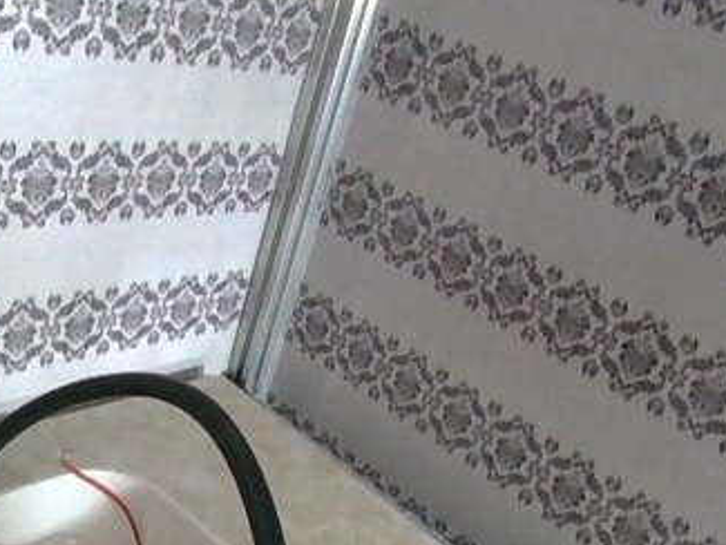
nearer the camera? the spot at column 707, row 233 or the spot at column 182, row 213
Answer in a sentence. Between the spot at column 707, row 233 and the spot at column 182, row 213, the one more in the foreground is the spot at column 707, row 233.
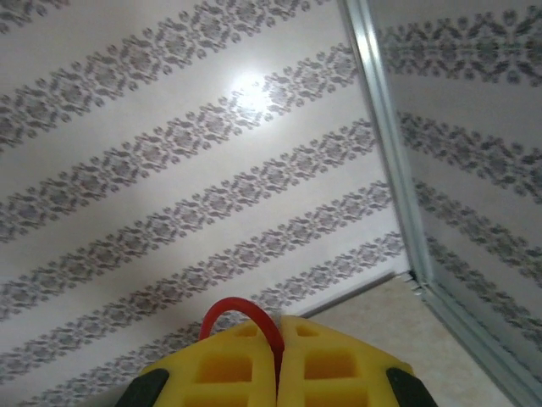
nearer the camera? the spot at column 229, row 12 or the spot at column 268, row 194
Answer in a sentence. Between the spot at column 229, row 12 and the spot at column 268, row 194, the one more in the foreground is the spot at column 229, row 12.
